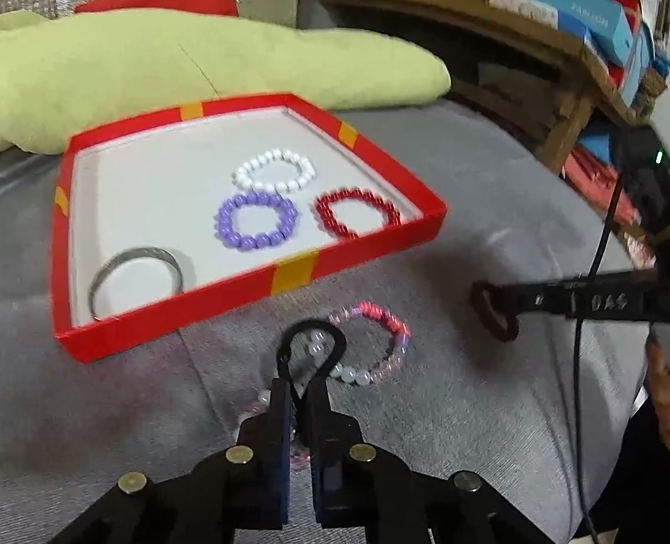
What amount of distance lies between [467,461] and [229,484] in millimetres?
134

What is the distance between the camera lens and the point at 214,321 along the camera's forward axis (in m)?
0.178

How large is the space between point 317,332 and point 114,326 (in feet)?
0.353

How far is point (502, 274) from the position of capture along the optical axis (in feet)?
0.824

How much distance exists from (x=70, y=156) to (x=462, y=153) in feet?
1.527

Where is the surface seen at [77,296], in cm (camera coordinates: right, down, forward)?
(-15.7, 1.2, 16.6)

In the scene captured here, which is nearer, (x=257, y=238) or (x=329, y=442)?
(x=329, y=442)

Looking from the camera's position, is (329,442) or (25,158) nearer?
(329,442)

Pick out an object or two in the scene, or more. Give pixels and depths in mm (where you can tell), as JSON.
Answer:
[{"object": "red tray", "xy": [238, 286], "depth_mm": 174}, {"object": "black hair tie", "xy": [314, 333]}, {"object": "pink beaded bracelet", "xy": [376, 341]}]

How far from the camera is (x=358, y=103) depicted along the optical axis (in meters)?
0.448

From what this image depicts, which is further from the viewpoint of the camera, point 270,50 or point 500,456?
point 270,50

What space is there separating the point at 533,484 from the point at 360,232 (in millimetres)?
202

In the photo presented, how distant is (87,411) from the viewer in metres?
0.126

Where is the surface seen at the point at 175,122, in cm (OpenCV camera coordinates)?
(-17.2, -17.2, 32.5)

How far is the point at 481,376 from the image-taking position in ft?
0.600

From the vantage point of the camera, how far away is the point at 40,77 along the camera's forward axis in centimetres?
20.7

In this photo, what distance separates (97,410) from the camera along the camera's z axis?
0.420ft

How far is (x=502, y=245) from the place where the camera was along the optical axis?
0.918ft
